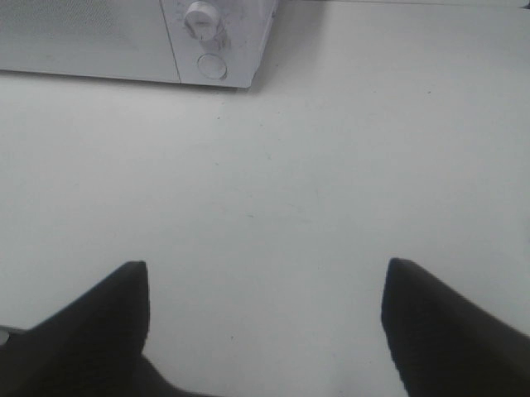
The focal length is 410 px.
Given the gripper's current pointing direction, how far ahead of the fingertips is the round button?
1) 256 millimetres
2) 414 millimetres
2) 414 millimetres
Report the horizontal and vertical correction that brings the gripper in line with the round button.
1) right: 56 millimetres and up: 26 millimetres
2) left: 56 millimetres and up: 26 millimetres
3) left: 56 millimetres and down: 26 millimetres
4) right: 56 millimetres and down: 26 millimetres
2) left: 56 millimetres and up: 26 millimetres
